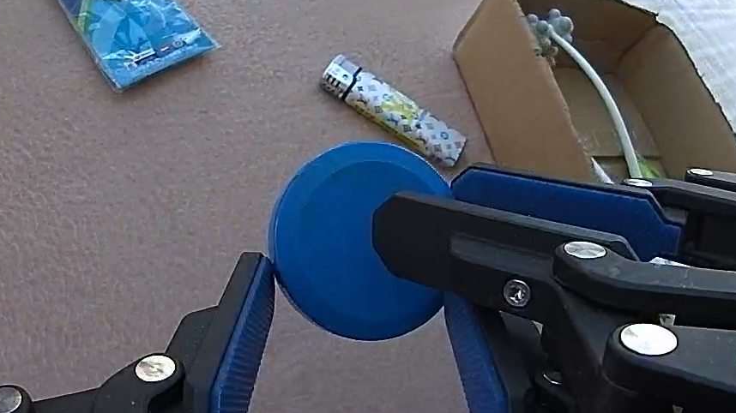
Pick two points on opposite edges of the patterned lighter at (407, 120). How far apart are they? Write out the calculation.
Physical span ~ 8.1 cm
Endpoints: (327, 68), (460, 155)
Apparent span = sqrt((460 - 327)**2 + (155 - 68)**2) = 159 px
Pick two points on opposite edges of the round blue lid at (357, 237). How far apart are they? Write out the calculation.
Physical span ~ 4.7 cm
Endpoints: (350, 338), (365, 141)
Apparent span = sqrt((365 - 350)**2 + (338 - 141)**2) = 198 px
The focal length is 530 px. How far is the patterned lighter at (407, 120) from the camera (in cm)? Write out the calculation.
Depth = focal length * physical span / apparent span = 530 * 8.1 / 159 = 27.0 cm
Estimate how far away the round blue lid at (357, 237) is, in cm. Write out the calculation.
Depth = focal length * physical span / apparent span = 530 * 4.7 / 198 = 12.6 cm
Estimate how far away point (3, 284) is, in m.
0.16
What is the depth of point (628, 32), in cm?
35.2
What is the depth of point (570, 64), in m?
0.36
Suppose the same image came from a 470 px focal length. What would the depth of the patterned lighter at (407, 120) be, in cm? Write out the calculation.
Depth = focal length * physical span / apparent span = 470 * 8.1 / 159 = 23.9 cm
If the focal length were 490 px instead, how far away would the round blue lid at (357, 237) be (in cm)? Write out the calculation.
Depth = focal length * physical span / apparent span = 490 * 4.7 / 198 = 11.6 cm
